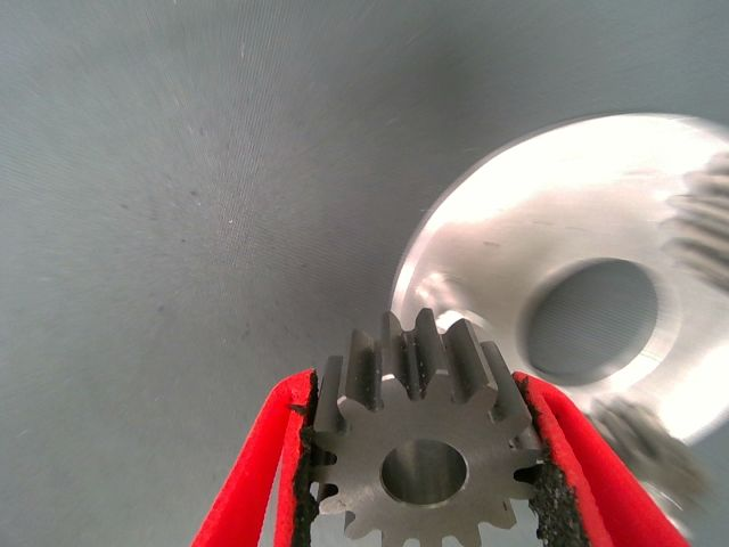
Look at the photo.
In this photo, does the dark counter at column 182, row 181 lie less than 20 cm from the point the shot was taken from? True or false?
True.
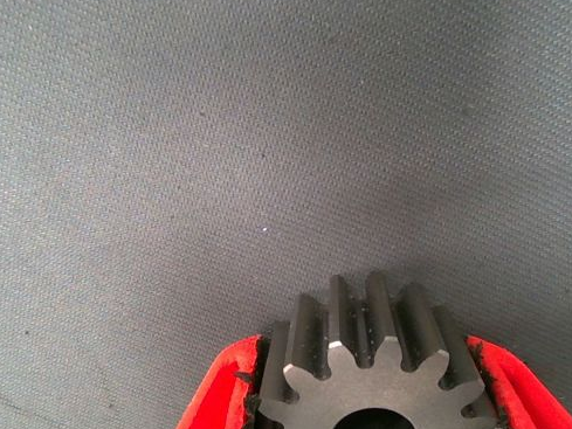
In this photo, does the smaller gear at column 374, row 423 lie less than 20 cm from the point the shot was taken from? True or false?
True.
